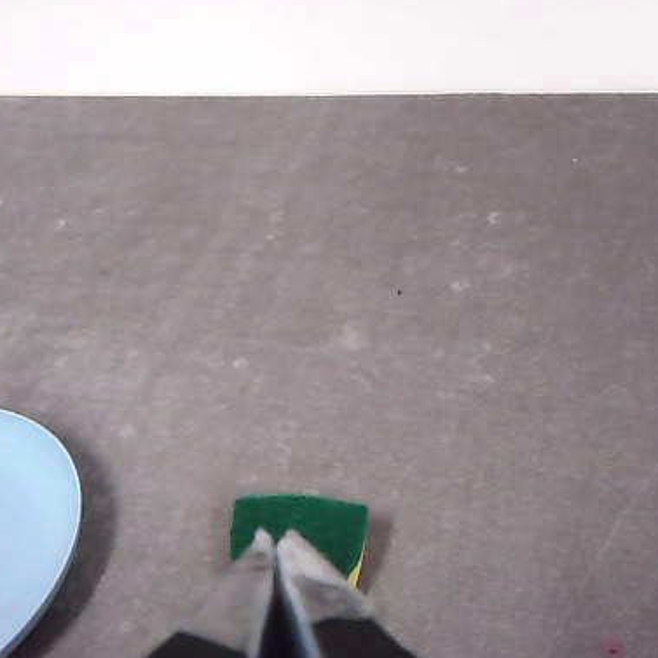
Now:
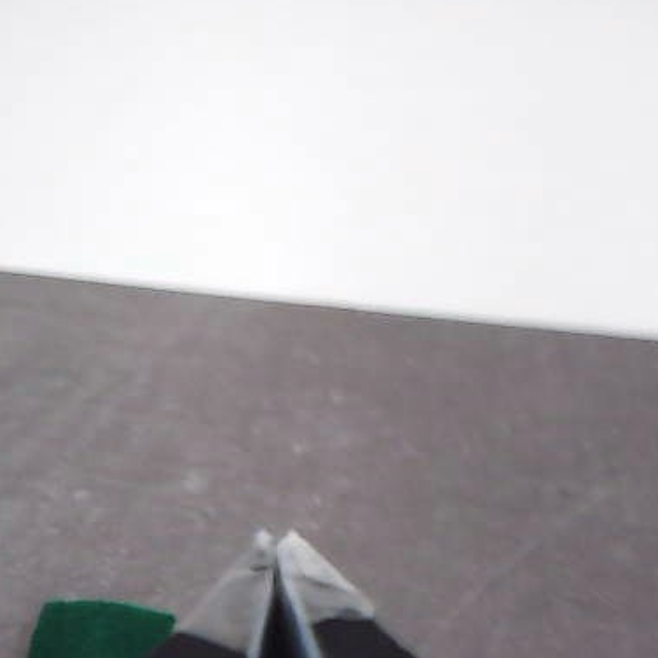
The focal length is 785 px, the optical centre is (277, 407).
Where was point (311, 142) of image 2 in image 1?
out of view
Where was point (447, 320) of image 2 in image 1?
[611, 95]
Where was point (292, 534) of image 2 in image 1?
[466, 391]
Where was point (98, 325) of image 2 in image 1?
[216, 154]
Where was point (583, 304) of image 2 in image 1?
out of view
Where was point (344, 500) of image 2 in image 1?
[517, 345]
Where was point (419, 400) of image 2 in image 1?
[589, 209]
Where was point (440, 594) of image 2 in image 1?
[638, 449]
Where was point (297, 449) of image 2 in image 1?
[457, 287]
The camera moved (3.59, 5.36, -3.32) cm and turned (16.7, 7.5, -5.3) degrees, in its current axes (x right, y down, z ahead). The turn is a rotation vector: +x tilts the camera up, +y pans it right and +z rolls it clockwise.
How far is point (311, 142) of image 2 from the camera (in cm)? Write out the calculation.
Same point in image 1: out of view, so can't triangulate
Depth ≈ 75.0 cm
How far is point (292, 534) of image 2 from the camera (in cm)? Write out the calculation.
Same point in image 1: (466, 391)
Lens distortion: small
With the camera's turn undone = (466, 391) rotated by (-16.7, -7.5, 5.3) degrees = (355, 636)
Disparity in y = 636 − 534 = 102 px
Pixels from centre = 636 − 407 = 229 px
Depth = (focal length × move down − pixels from centre × move ahead) / disparity = (785 × 5.36 − 229 × (-3.32)) / 102 = (4207.6 − (-760.28)) / 102 = 4967.88 / 102 = 48.7 cm
